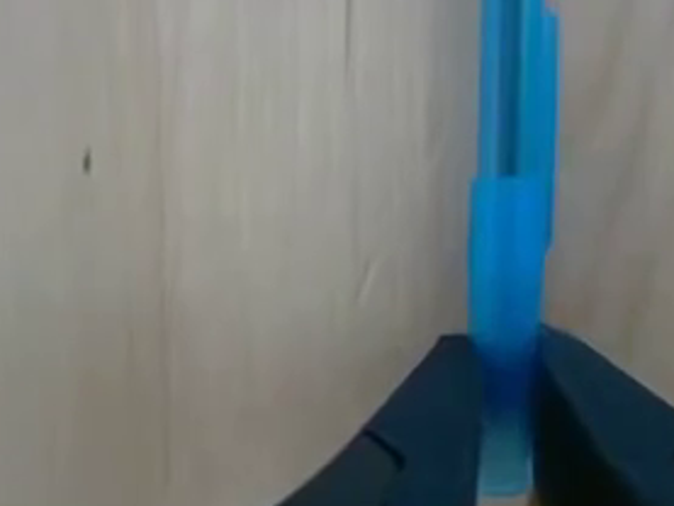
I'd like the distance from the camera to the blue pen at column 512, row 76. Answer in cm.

9.6 cm

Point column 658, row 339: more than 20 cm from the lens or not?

No

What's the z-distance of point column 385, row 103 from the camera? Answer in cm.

10.0 cm

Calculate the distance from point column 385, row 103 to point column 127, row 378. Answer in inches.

1.9 in

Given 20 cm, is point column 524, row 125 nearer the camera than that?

Yes

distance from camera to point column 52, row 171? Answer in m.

0.105 m

